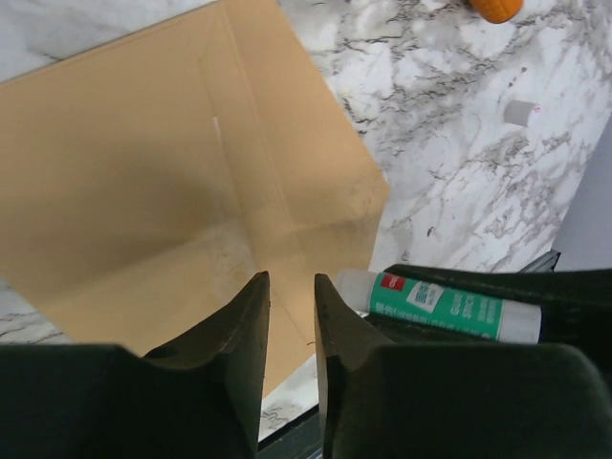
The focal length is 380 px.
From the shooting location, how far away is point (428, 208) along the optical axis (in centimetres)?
30.5

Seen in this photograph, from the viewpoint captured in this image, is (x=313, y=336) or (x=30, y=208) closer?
(x=30, y=208)

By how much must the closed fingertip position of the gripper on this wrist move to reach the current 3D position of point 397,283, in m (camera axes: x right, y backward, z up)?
(0.042, -0.002, -0.001)

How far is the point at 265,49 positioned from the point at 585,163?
62.9cm

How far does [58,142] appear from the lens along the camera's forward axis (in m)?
0.120

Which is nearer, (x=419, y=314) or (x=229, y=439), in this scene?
(x=229, y=439)

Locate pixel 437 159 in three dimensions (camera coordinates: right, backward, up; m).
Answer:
(0.097, -0.282, 0.057)

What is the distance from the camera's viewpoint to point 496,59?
10.99 inches

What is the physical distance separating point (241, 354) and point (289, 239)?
0.128 meters

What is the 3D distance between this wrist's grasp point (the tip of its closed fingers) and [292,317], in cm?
9.9

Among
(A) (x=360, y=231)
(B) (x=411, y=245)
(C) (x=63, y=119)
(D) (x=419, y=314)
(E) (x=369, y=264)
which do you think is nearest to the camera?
(C) (x=63, y=119)

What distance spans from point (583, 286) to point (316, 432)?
27.3 centimetres

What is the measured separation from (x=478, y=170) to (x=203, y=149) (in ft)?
0.886

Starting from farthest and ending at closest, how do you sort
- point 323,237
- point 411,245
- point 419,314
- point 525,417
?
point 411,245
point 323,237
point 419,314
point 525,417

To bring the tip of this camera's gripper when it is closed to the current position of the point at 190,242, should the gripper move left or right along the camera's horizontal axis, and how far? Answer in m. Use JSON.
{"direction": "left", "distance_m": 0.046}

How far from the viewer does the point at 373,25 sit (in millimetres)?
187

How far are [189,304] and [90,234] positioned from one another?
0.200 feet

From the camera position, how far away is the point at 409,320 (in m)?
0.145

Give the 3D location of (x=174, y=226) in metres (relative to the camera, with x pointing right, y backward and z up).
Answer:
(-0.057, -0.159, 0.003)

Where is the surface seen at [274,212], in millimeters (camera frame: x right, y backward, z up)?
(-18, -194, 11)

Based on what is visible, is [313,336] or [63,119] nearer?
[63,119]

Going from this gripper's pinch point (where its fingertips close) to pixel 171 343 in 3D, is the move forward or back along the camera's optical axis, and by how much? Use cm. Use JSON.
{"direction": "back", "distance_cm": 6.9}

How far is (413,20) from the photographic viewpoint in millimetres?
204

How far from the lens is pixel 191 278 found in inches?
6.96

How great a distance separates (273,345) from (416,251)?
0.499ft

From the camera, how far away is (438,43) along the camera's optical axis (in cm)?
22.6

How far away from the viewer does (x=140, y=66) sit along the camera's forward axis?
0.126 m
